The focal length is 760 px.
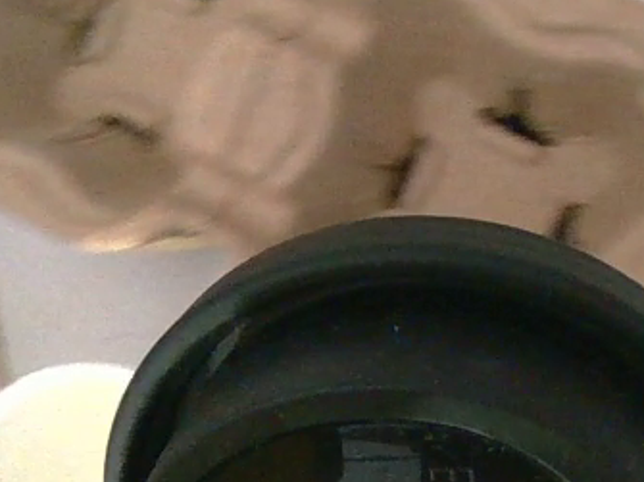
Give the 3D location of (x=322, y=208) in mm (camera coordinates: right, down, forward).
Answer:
(1, -8, 199)

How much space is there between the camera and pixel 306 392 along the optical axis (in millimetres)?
72

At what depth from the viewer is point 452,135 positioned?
209 millimetres

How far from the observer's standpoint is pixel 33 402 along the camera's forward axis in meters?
0.177

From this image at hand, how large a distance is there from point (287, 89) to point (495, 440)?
0.130 meters

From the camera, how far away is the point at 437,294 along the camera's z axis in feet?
0.268

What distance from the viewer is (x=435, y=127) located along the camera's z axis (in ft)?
0.690

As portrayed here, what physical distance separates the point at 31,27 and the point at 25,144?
40mm

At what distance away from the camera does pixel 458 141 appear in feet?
0.686

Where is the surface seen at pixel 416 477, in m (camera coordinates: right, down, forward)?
(0.010, 0.024, 0.074)

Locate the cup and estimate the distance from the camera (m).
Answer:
[27, 481], 0.186 m

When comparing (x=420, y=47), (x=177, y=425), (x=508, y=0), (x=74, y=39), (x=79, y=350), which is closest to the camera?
(x=177, y=425)

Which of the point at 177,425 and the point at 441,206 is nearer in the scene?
the point at 177,425

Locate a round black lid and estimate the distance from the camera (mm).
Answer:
(431, 433), 72 mm

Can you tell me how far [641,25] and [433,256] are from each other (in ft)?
0.348

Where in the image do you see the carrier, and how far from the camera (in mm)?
(318,108), 184 mm

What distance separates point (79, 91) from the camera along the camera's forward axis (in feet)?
0.816

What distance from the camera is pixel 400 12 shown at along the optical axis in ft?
0.598

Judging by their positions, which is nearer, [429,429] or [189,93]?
[429,429]
